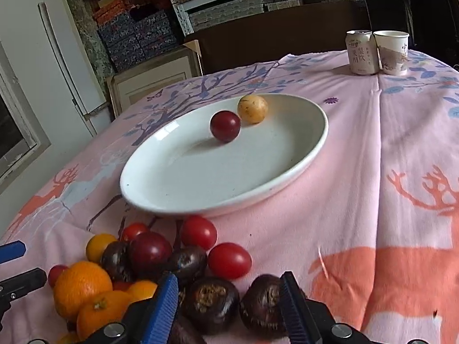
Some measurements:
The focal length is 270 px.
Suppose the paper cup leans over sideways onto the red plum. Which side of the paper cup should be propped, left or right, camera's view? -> left
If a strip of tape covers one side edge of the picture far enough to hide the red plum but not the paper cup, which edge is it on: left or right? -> left
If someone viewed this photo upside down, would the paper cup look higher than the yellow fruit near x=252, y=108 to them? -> no
